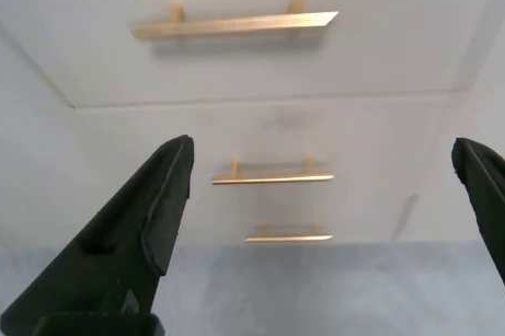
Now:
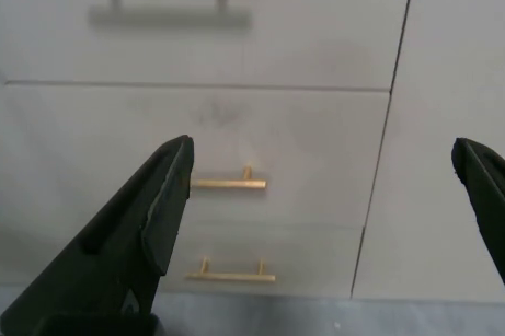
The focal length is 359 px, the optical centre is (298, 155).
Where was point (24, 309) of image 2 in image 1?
on the gripper
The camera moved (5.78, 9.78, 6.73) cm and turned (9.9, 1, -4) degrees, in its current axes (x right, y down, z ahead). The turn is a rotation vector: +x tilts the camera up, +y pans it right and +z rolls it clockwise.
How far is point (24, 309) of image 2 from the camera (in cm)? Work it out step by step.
In image 1: it moves with the camera, so can't triangulate
Depth by eye ≈ 6.3 cm
